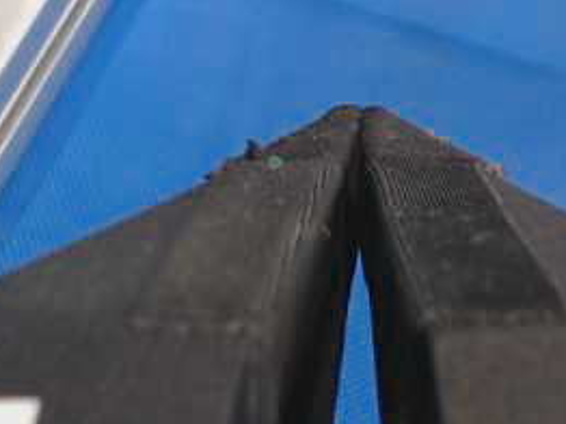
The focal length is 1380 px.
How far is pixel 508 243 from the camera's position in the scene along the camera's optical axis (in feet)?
0.313

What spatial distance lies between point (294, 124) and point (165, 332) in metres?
0.204

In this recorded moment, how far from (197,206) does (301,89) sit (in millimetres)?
181

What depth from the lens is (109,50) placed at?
290 millimetres

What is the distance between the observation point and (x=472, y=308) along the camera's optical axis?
82mm

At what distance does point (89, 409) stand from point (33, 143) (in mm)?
208

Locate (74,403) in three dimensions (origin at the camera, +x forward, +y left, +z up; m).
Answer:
(0.072, 0.011, -0.010)

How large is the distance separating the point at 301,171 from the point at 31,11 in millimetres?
149

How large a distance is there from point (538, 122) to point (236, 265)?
0.202 metres

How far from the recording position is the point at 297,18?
29.7cm

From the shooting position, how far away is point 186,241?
97 mm

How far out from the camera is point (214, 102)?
0.283m

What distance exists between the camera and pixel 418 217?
0.105 metres

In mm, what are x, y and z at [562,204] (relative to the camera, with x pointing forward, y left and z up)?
(273, -56, 1)

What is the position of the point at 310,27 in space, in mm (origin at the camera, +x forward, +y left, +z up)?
(296, -6, 40)

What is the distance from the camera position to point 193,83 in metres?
0.286

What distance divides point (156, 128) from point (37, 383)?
207 mm

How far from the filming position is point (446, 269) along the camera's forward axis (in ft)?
0.297
